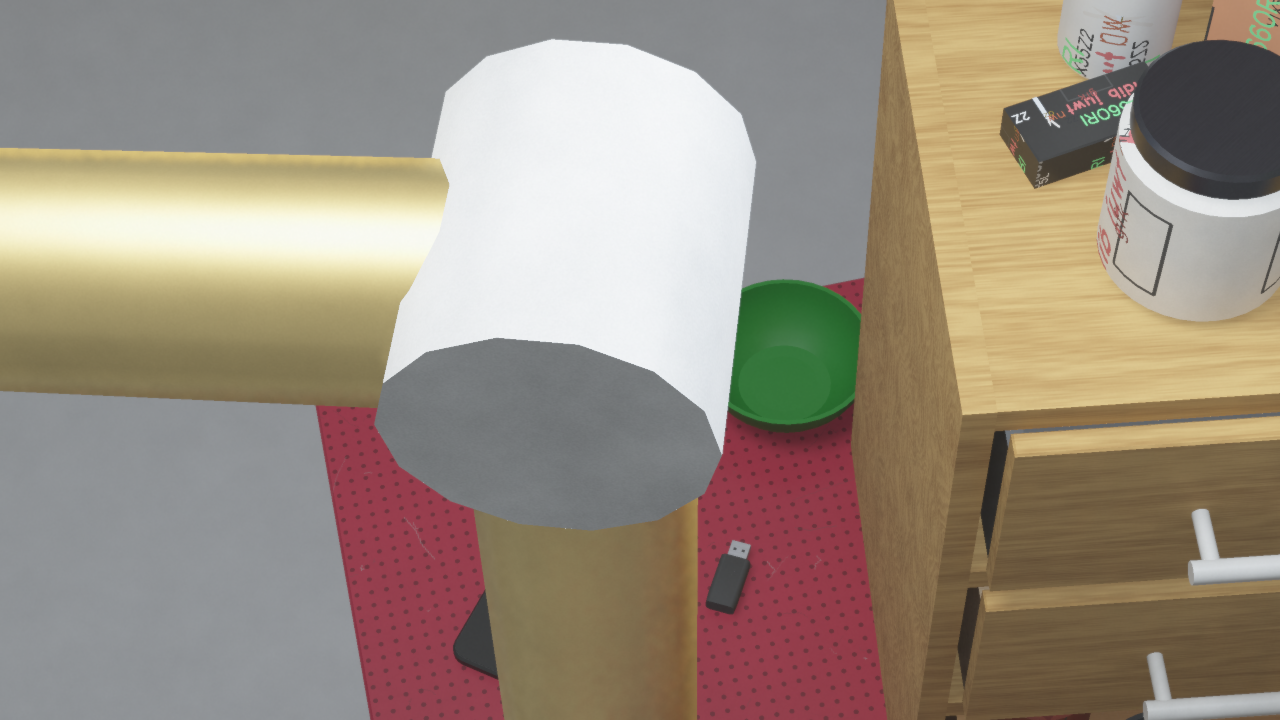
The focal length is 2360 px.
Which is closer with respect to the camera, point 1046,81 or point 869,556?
point 1046,81

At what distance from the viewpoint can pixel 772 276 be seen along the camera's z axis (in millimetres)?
2400

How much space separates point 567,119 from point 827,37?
6.350 feet

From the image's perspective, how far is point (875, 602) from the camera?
4.635 ft

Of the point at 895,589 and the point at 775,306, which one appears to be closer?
the point at 895,589

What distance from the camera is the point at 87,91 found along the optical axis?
8.435 feet

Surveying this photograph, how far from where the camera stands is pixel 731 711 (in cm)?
139.6

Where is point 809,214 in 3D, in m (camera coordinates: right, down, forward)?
(0.175, -0.151, 2.444)

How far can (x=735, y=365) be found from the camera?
1529 mm

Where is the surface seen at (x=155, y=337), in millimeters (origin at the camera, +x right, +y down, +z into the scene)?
(-143, -7, 699)

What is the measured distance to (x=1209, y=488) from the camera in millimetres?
1042

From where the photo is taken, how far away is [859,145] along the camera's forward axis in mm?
2495

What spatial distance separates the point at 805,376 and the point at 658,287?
0.875m

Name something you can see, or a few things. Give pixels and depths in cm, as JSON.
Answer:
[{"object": "bowl", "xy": [793, 356], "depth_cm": 153.6}, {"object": "plug", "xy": [729, 579], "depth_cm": 143.5}]

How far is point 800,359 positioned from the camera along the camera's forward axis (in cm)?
153.4

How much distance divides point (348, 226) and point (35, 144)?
6.360 feet

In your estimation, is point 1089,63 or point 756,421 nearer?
point 1089,63

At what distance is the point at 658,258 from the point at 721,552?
0.810m
